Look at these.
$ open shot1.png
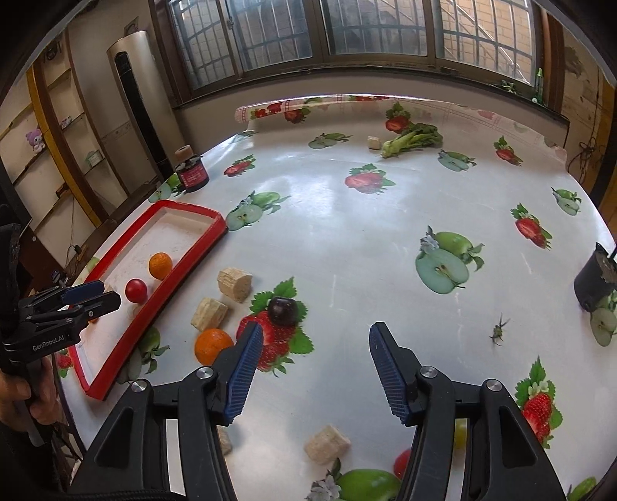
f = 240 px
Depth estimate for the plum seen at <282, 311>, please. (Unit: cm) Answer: The plum seen at <282, 311> sits about 19.4 cm away.
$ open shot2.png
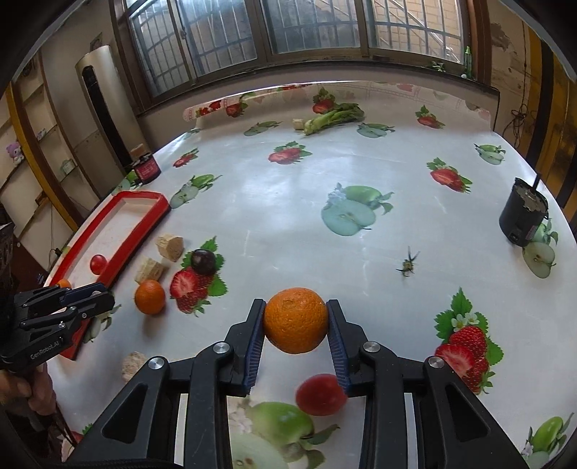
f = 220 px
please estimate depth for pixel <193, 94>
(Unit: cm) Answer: That's 123.9 cm.
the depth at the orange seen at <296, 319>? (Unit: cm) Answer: 9.8 cm, roughly.
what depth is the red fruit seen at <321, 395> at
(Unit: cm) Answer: I'd say 11.2 cm.
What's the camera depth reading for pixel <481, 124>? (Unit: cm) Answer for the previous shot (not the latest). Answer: It's roughly 36.3 cm from the lens.
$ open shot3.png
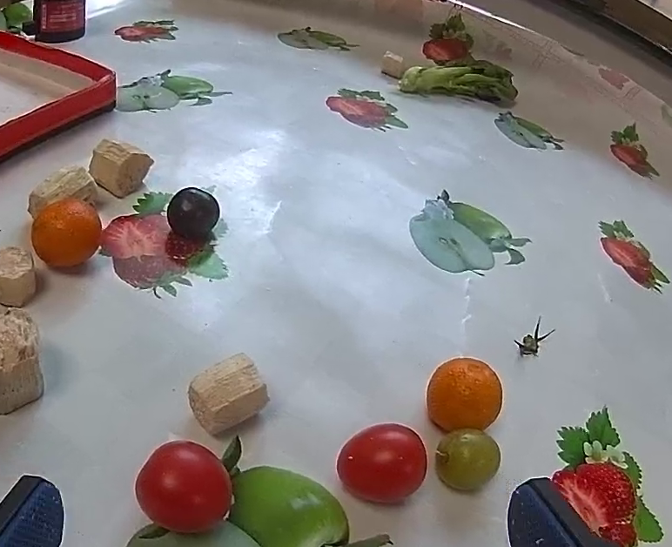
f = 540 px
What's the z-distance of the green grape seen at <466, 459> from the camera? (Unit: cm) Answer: Looks like 20.0 cm.
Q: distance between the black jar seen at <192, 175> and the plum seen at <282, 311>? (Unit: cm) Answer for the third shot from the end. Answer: Somewhere around 35.9 cm.
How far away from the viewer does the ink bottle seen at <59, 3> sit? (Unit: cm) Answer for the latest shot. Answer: 44.3 cm or so.
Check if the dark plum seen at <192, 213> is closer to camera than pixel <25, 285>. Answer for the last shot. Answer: No
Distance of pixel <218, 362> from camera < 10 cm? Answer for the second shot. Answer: Yes
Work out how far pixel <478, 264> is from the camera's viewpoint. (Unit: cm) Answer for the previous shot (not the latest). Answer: The depth is 16.8 cm.
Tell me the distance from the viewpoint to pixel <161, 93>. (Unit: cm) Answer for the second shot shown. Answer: Close to 141.5 cm.
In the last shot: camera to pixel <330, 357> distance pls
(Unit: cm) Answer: About 24.7 cm.
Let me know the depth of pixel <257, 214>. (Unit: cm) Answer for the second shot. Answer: Roughly 26.3 cm.
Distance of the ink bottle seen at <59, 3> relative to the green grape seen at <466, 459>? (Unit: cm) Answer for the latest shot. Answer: Around 53.9 cm, point to point.
